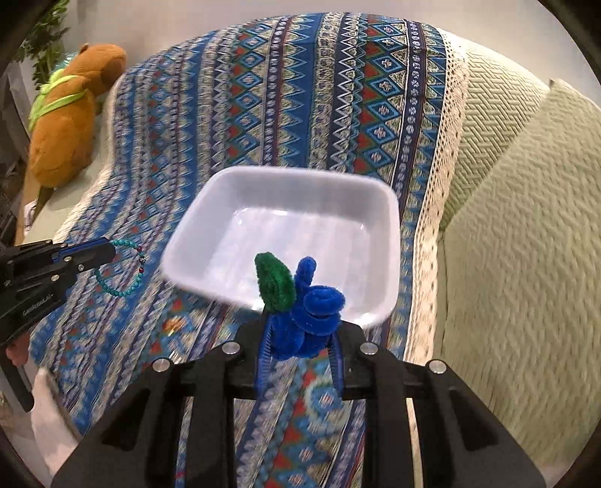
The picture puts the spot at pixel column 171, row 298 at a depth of 305 millimeters.
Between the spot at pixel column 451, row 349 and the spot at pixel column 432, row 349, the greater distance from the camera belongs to the spot at pixel column 432, row 349.
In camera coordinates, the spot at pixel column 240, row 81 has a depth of 290 millimeters.
